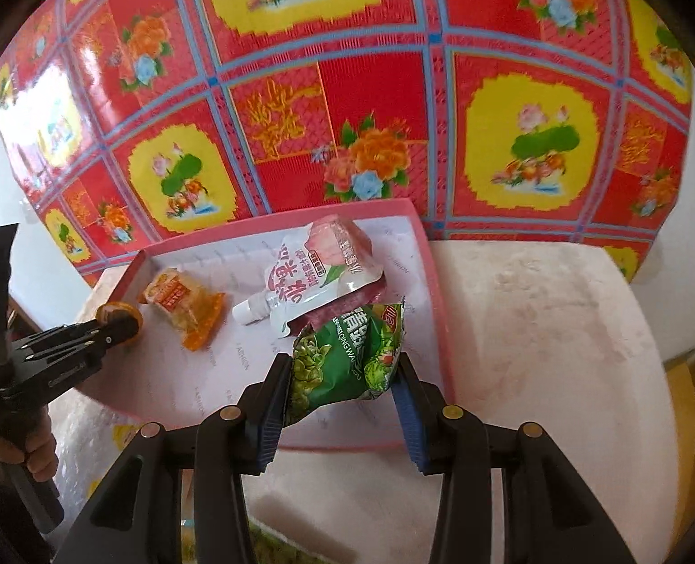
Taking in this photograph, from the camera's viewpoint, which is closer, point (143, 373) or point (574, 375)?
point (574, 375)

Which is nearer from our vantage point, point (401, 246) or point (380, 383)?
point (380, 383)

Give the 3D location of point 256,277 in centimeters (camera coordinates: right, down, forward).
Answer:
(-7.3, -0.4, 21.4)

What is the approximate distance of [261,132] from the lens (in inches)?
6.69

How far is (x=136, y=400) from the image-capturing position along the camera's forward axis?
0.15 meters

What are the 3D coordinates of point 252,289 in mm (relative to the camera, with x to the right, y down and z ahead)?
(-74, 5, 206)

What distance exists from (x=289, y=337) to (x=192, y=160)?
16.3 cm

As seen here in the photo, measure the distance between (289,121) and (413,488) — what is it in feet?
0.75

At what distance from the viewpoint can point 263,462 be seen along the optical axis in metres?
0.06

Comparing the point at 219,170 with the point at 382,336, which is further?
the point at 219,170

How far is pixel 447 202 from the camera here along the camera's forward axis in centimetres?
19.8

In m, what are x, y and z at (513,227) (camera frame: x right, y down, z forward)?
(0.141, -0.048, 0.203)

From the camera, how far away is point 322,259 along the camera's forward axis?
6.51 inches

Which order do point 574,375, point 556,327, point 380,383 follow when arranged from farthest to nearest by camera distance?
point 556,327
point 574,375
point 380,383

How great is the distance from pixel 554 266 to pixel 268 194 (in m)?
0.24

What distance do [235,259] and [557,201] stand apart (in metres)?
0.28

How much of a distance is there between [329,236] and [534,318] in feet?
0.47

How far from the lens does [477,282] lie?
17.9 cm

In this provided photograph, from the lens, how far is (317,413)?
13.6cm

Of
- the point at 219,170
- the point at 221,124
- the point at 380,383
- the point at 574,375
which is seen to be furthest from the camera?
the point at 219,170

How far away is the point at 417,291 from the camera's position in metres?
0.18

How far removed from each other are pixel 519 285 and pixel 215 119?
24.9cm

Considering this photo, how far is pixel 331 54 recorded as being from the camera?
12.6cm
